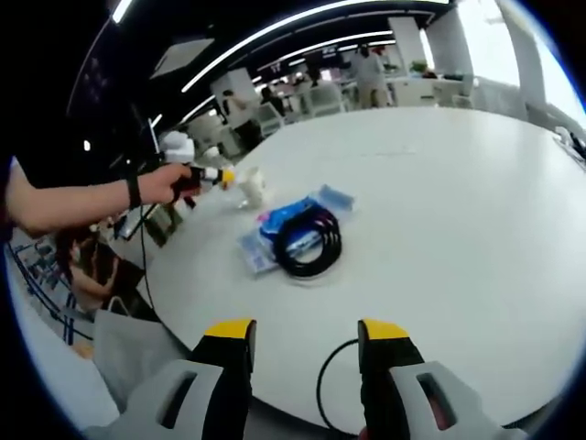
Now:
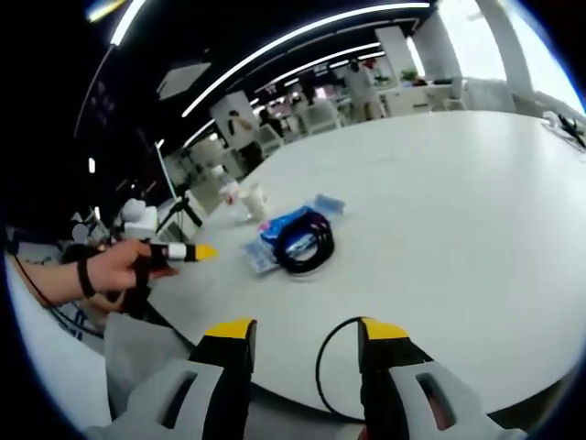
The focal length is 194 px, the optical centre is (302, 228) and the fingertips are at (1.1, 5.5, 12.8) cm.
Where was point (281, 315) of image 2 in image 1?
[281, 323]
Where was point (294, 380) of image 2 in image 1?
[295, 397]
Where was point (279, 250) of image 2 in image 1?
[279, 248]
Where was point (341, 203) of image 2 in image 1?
[351, 199]
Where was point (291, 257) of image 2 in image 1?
[292, 256]
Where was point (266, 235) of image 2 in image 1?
[265, 229]
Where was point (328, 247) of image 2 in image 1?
[335, 250]
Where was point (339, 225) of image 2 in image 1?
[346, 221]
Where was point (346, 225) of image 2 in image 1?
[354, 224]
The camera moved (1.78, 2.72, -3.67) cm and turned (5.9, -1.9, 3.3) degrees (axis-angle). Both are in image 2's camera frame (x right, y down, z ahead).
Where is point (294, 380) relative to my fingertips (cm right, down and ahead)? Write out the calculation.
In image 1: (295, 397)
Lens distortion: too large to triangulate
Depth by eye ≈ 17.9 cm
Right of the camera ≈ -1.0 cm
Down from the camera ≈ 18.1 cm
From the fingertips = (right, down, depth) - fingertips = (-1.0, 18.1, 17.9) - (1.1, 5.5, 12.8) = (-2.1, 12.6, 5.1) cm
Between the fingers? no
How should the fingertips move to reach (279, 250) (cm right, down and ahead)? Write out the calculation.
In image 1: (279, 248)
Lens distortion: small
Corrected for the turn = (279, 248) rotated by (-5.9, 1.9, -3.3) degrees = (287, 270)
Shift in y = 270 - 250 = 20 px
Pixels from centre = 270 - 228 = 42 px
Depth = (focal length · move down - pixels from centre · move ahead) / shift = (194 · 2.72 - 42 · (-3.67)) / 20 = (527.68 - (-154.14)) / 20 = 681.82 / 20 = 34.1 cm
Right of the camera = (x - centre x) · depth / focal length = (279 - 302) · 34.1 / 194 = -4.0 cm
Down from the camera = (y - centre y) · depth / focal length = (250 - 228) · 34.1 / 194 = 3.9 cm
From the fingertips = (right, down, depth) - fingertips = (-4.0, 3.9, 34.1) - (1.1, 5.5, 12.8) = (-5.1, -1.6, 21.3) cm
Between the fingers? no
